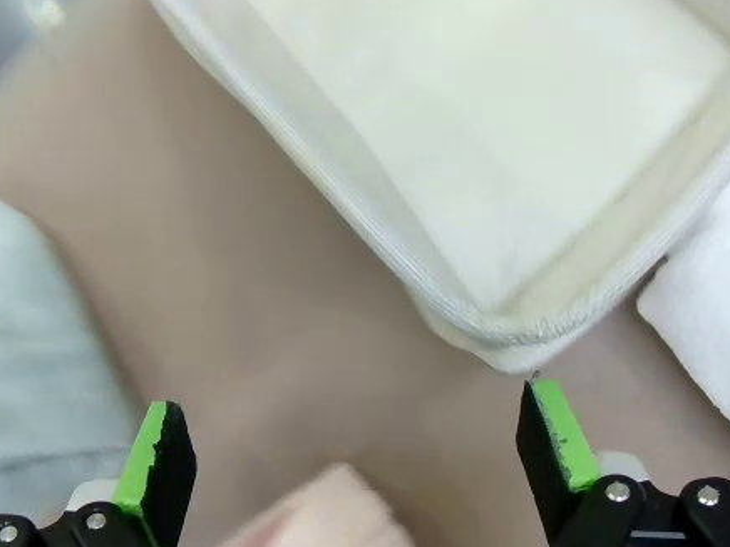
- closer to camera (pixel (616, 42) vs pixel (213, 49)): pixel (213, 49)
- pixel (601, 57) depth from viewpoint: 286 millimetres
- pixel (347, 290) z-depth: 306 millimetres
